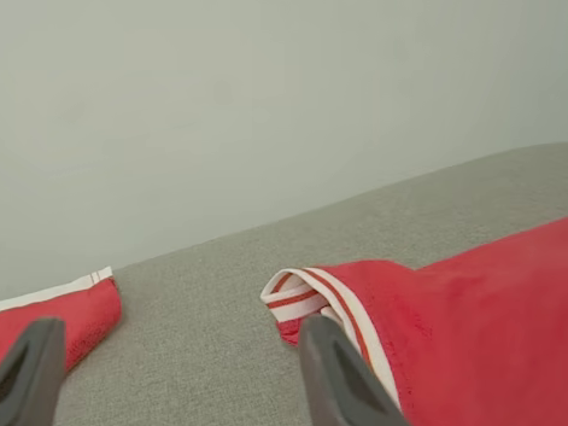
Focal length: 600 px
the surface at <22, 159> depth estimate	58.4 cm.
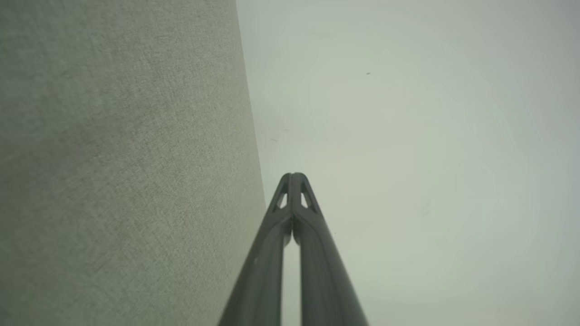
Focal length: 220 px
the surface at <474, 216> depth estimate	59.4 cm.
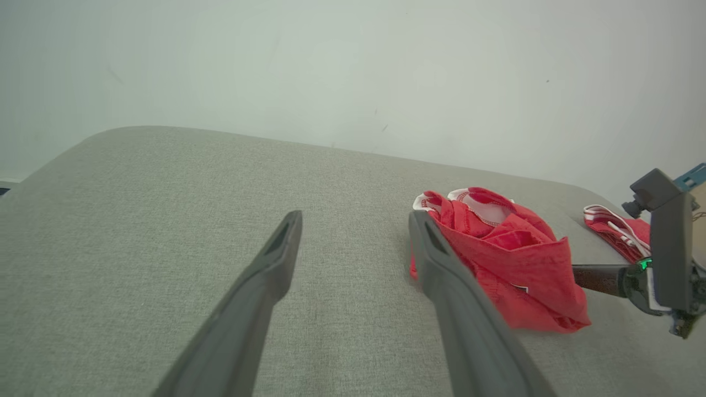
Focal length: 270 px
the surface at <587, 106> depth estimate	69.6 cm.
